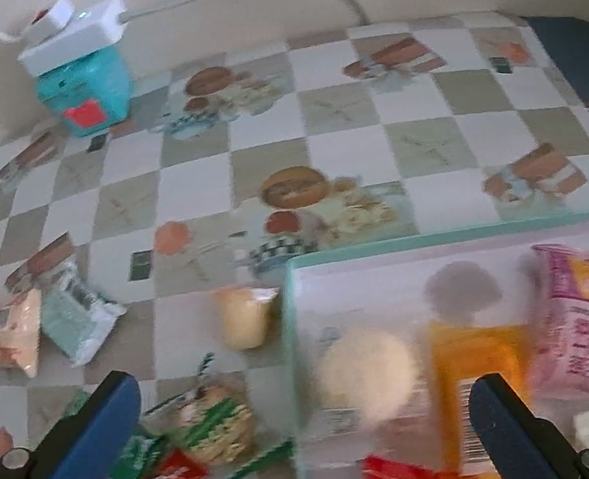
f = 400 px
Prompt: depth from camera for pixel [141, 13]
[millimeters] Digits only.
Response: 311

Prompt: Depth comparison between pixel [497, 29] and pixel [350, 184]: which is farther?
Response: pixel [497, 29]

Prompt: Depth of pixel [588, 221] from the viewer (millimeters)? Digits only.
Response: 238

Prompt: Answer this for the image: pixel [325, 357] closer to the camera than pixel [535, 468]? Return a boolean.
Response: false

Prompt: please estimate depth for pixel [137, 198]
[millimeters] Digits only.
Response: 332

